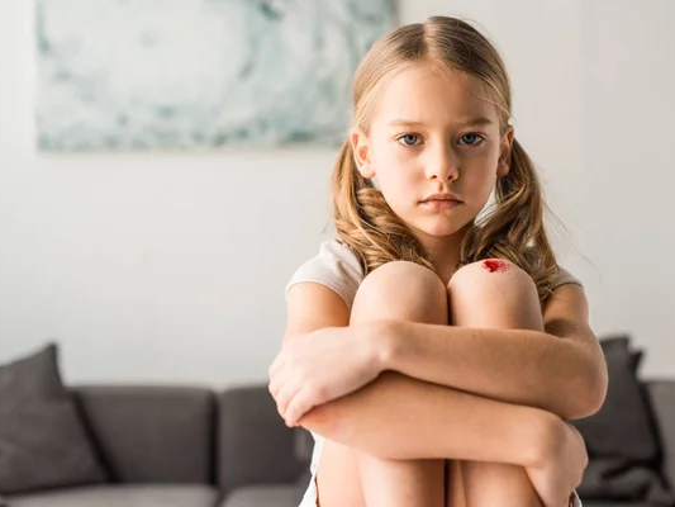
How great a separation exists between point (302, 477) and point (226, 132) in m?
1.28

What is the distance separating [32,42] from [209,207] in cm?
87

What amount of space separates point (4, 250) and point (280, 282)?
988mm

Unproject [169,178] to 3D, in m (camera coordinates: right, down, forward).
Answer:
(-0.60, -0.27, 3.82)

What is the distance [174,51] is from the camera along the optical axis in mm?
3797

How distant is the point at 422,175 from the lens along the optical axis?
4.93 ft

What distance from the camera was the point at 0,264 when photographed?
383cm

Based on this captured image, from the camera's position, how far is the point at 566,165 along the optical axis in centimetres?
381

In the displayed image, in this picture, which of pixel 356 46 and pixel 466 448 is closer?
pixel 466 448

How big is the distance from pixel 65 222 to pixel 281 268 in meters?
0.79

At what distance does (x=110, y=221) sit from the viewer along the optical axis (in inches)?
150

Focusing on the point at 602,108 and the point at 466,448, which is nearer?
the point at 466,448

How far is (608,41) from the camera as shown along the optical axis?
12.5 feet

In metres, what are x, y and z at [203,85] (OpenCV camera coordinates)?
(-0.47, -0.59, 3.81)

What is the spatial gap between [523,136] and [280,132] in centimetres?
86

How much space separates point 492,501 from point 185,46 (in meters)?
2.77

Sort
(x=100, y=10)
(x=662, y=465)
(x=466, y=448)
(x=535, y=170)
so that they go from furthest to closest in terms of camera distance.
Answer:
(x=100, y=10) → (x=662, y=465) → (x=535, y=170) → (x=466, y=448)

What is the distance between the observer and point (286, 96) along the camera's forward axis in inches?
150

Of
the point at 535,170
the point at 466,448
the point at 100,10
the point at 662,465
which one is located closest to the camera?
the point at 466,448

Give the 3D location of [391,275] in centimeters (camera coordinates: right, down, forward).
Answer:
(7, 3, 142)

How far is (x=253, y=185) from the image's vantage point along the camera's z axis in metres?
3.83

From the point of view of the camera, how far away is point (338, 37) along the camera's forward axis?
12.5 ft

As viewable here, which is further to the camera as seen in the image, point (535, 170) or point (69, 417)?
point (69, 417)
